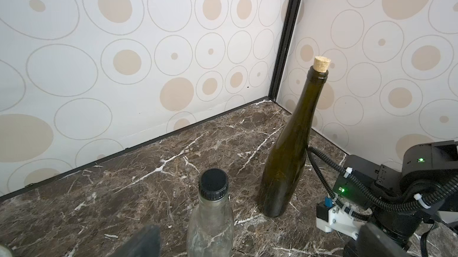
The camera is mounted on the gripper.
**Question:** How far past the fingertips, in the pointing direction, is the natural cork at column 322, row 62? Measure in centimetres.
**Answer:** 22.1 centimetres

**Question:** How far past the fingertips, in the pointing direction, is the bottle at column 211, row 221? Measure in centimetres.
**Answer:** 8.0 centimetres

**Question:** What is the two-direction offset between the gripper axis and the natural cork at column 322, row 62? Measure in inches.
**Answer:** 3.6 inches to the right, 1.3 inches up

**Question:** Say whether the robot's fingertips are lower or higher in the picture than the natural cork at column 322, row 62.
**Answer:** lower

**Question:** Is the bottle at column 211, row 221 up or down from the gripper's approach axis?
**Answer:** down

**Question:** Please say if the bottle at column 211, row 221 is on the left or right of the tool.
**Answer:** left

